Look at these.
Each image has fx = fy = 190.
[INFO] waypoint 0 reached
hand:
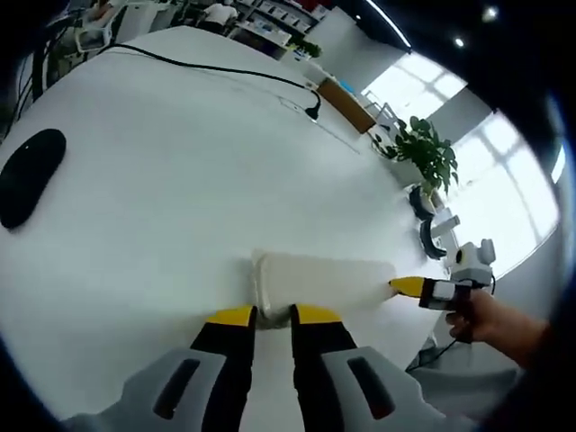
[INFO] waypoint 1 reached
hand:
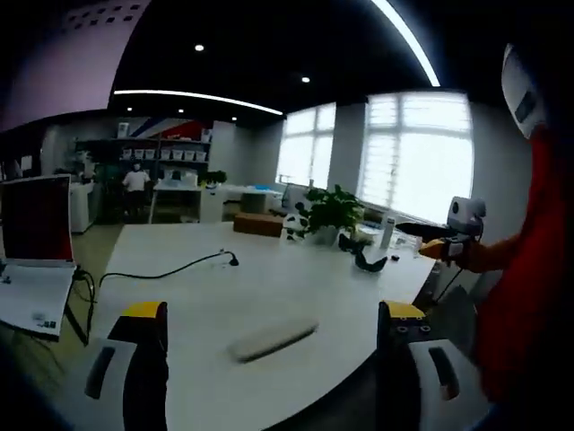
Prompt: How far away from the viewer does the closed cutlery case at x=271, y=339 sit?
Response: Roughly 15.5 inches

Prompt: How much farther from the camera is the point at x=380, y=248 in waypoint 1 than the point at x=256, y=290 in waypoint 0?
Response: 42.2 inches

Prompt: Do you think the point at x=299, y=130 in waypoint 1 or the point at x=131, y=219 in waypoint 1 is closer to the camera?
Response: The point at x=131, y=219 in waypoint 1

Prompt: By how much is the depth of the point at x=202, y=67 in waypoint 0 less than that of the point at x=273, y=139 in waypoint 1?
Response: 194.9 inches

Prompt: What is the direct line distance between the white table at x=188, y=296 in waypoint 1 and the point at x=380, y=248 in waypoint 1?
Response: Roughly 47.2 inches

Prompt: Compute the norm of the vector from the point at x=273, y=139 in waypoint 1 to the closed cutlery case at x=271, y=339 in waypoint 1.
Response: Roughly 214.6 inches

